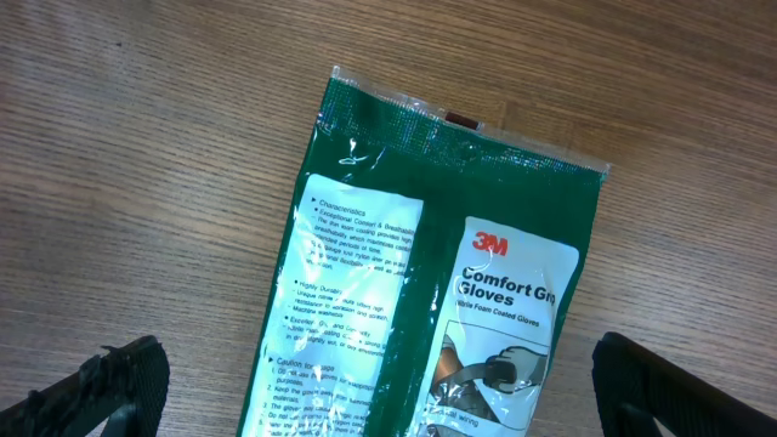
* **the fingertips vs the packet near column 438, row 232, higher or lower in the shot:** lower
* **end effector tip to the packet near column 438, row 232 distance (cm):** 8.4
